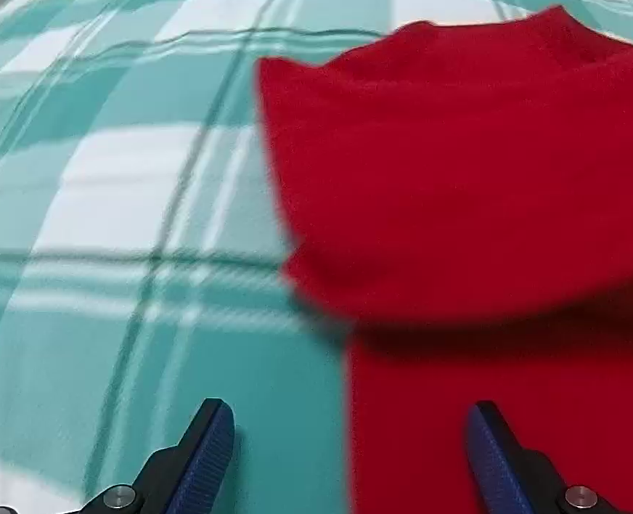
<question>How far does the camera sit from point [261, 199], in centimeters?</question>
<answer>17.9 centimeters</answer>
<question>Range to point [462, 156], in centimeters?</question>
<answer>15.8 centimeters</answer>
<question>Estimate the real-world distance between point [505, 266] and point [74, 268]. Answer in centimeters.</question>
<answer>16.6 centimeters</answer>
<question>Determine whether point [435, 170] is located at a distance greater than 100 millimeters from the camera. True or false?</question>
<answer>True</answer>
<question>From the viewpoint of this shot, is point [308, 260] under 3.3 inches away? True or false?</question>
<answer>False</answer>
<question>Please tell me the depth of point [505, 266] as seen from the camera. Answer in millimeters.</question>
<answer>129 millimeters</answer>
